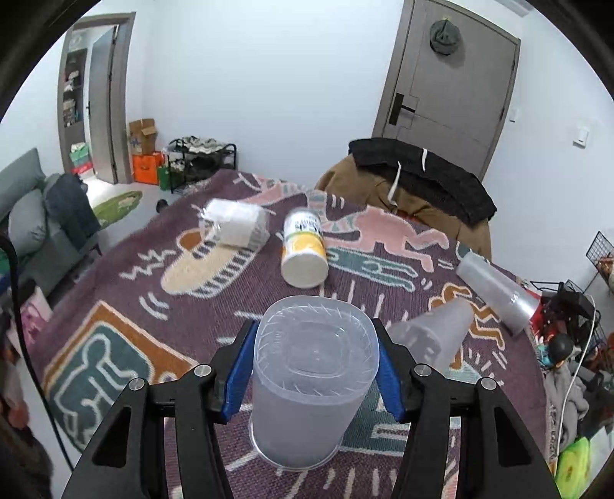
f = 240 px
[request] If each object's y is its pixel distance from the top edge of the image, which is farther from zero, the translucent cup or the wrapped roll?
Options: the wrapped roll | the translucent cup
[reply] the translucent cup
[request] Does the wrapped roll miss out on being the less distant of it and the translucent cup from the lens?
Options: yes | no
[reply] yes
[request] First claim: the wrapped roll is not nearer the camera than the translucent cup. Second claim: the translucent cup is not nearer the camera than the wrapped roll. Which is mistaken, the second claim or the first claim?
Options: the second claim | the first claim
[reply] the second claim
